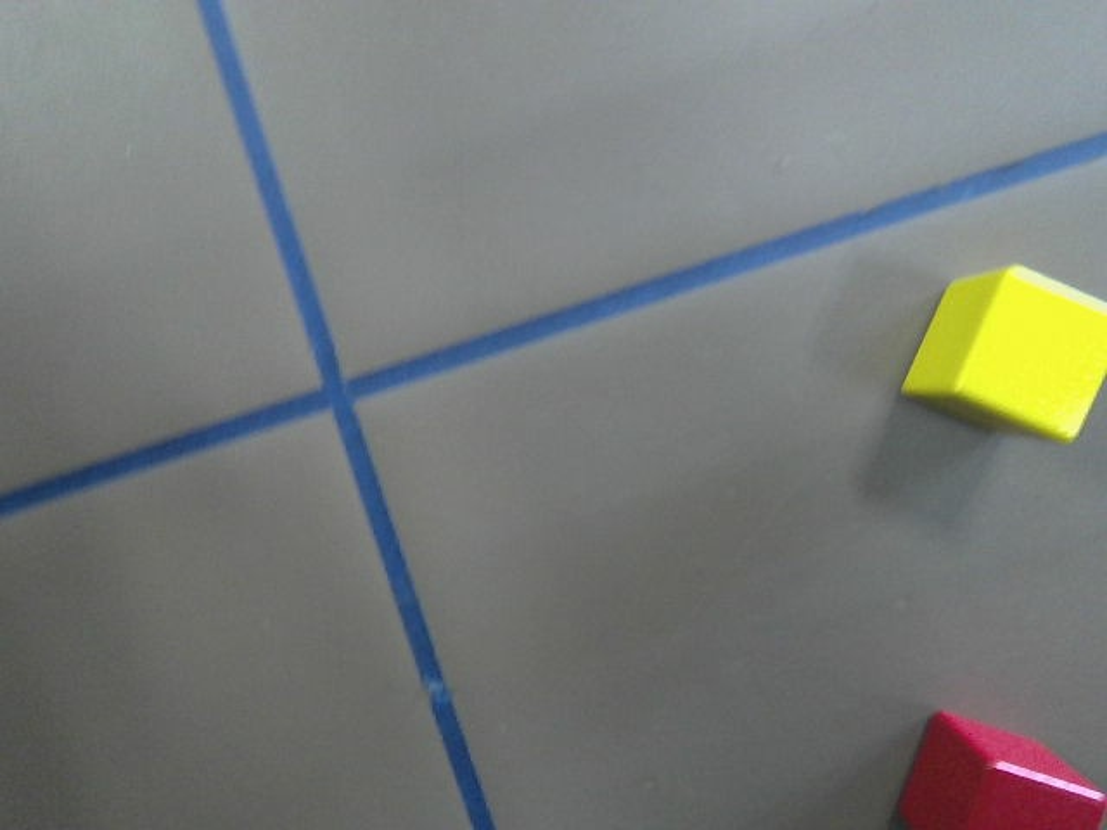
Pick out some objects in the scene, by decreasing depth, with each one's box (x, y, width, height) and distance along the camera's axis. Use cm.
red cube: [899, 712, 208, 118]; 32.2 cm
yellow cube: [903, 265, 204, 178]; 30.4 cm

